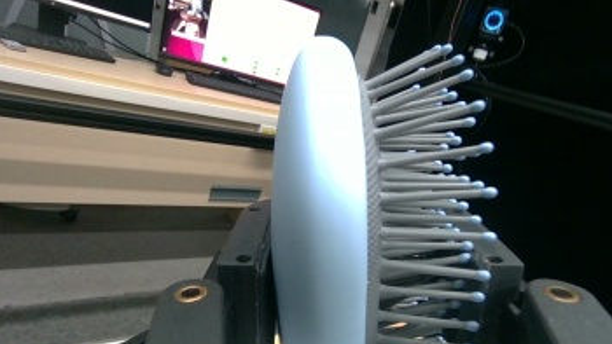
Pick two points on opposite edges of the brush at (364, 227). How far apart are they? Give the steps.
Actual span ≈ 4.4 cm
Opposite edges: (271, 227), (459, 227)
Span in pixels = 459 - 271 = 188 px
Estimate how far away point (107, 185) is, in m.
1.23
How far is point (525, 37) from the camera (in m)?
1.19
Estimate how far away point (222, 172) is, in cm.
141.2
